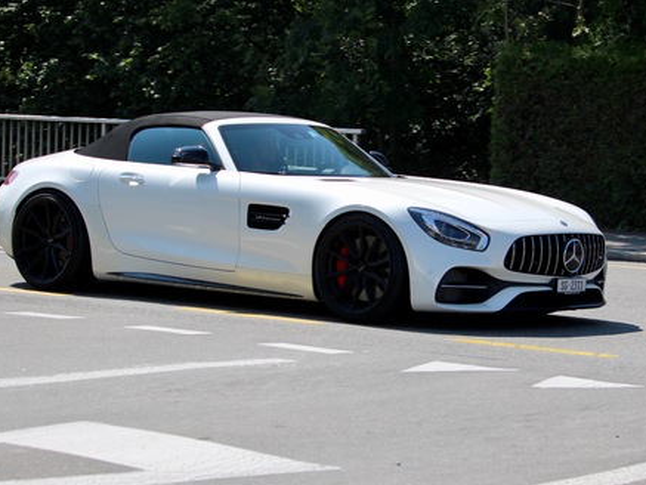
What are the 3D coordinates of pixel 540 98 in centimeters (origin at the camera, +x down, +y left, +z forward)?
(-211, -318, 2463)

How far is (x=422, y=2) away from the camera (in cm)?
2827

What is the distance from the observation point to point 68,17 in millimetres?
33889

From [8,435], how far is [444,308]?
14.8 ft

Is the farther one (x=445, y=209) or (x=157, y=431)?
(x=445, y=209)

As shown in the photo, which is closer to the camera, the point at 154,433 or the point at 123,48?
the point at 154,433

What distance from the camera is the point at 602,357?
1002 centimetres

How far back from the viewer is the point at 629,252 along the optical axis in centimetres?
1967

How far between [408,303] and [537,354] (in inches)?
52.9

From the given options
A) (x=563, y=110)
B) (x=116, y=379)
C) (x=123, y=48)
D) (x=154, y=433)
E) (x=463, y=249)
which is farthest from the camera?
(x=123, y=48)

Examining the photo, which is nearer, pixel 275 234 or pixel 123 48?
pixel 275 234

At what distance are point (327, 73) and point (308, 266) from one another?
1757 centimetres

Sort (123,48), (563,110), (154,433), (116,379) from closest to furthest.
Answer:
1. (154,433)
2. (116,379)
3. (563,110)
4. (123,48)

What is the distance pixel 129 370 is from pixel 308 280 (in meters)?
2.84

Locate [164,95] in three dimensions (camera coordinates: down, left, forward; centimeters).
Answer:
(-282, 304, 3256)

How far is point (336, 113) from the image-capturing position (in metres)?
28.8

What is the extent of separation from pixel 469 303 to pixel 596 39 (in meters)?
14.6

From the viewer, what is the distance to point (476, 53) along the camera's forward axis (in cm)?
3157

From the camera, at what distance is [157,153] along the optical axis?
12711 millimetres

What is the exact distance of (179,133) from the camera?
1269 centimetres

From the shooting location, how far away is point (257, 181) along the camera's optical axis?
39.2 feet

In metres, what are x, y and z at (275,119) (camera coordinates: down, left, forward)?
(-0.95, 0.36, 13.02)

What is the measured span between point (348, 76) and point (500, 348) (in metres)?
18.7
